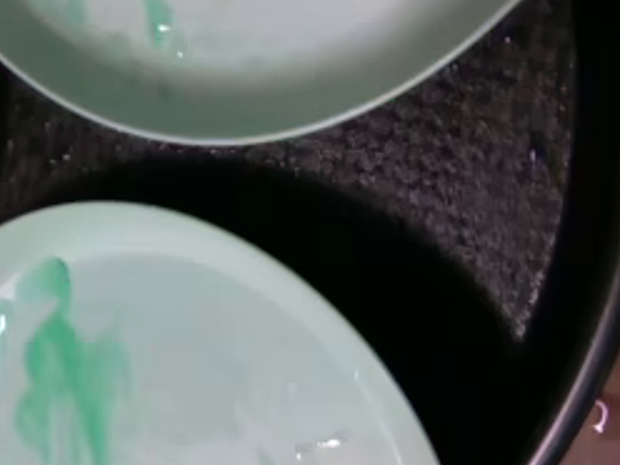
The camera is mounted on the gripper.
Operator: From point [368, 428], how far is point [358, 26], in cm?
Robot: 9.3 centimetres or so.
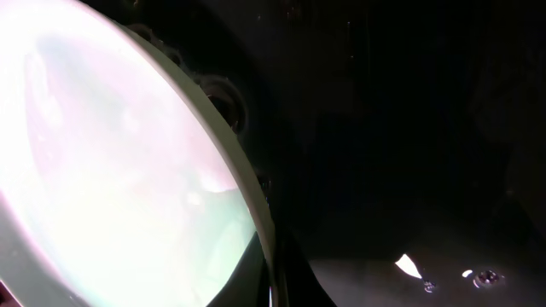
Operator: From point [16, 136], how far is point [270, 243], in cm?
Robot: 15.0 centimetres or so.
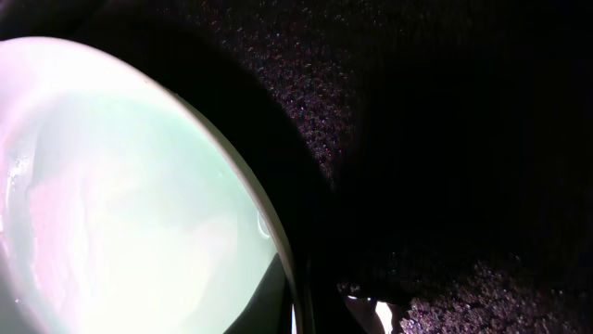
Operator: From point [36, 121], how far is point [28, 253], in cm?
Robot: 7.1 centimetres or so.
